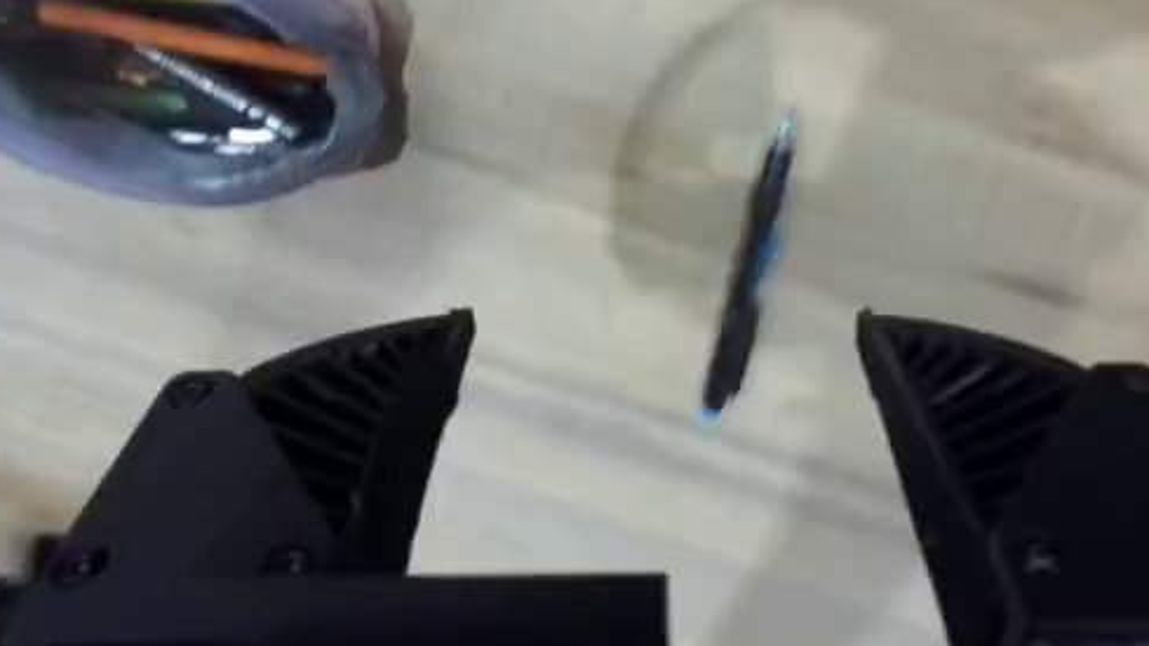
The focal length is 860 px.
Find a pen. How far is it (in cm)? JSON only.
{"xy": [746, 268], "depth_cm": 37.9}
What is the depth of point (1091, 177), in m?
0.359
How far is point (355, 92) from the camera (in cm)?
33.7
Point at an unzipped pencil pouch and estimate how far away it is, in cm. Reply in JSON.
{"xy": [130, 57], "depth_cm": 35.0}
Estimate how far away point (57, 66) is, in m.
0.344
